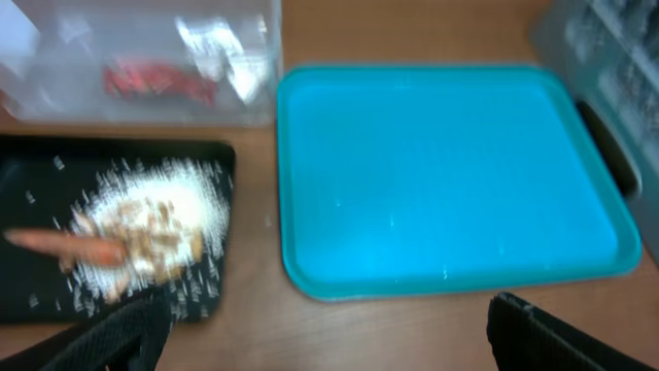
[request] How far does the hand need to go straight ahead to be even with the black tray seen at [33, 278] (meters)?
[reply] 0.174 meters
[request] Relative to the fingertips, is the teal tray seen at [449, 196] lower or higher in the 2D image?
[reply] Higher
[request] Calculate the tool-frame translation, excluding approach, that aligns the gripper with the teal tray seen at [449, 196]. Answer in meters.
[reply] Right 0.143 meters, down 0.114 meters
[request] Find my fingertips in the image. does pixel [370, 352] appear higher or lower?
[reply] Lower
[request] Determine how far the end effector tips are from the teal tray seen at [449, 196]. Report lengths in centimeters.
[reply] 33.8 centimeters
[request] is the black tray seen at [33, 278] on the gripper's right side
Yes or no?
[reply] No
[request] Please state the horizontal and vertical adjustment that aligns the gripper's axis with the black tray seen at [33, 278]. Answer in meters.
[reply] Left 0.283 meters, down 0.146 meters
